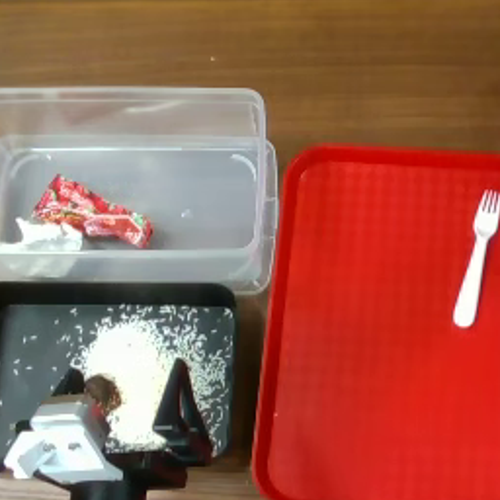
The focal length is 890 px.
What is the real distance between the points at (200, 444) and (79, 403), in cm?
12.8
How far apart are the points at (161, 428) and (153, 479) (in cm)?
5.0
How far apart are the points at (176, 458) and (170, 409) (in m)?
0.050
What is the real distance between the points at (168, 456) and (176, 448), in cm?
3.1
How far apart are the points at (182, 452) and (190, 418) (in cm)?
3.7
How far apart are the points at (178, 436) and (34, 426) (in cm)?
12.2
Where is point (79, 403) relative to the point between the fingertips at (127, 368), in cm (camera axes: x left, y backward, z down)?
4.5, -1.1, 3.0
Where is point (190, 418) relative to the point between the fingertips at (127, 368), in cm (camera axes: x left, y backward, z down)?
-5.7, 1.7, 4.1
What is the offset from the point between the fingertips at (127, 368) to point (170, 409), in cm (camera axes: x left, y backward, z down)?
-5.0, 5.8, 3.1
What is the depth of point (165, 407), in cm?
69.9
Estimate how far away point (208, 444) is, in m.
0.733
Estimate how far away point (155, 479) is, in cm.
70.8
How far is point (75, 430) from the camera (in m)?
0.758
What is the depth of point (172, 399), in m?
0.704
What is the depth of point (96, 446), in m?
0.695
